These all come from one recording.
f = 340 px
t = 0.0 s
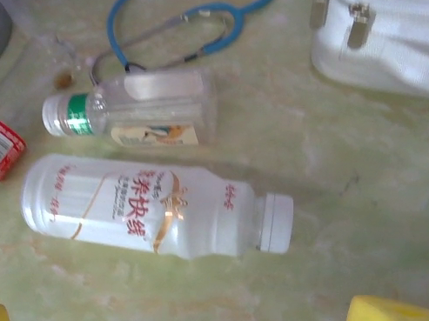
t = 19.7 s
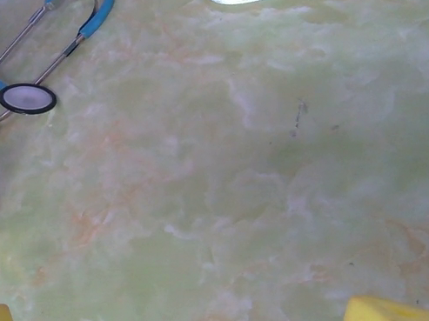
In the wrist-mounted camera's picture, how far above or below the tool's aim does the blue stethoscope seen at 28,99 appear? 1.8 centimeters up
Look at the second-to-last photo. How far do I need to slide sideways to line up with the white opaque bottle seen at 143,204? 2.0 centimeters to the left
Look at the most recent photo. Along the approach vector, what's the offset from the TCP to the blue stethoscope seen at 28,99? 22.0 centimeters
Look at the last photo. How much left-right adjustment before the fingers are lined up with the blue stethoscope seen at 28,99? 12.3 centimeters to the left
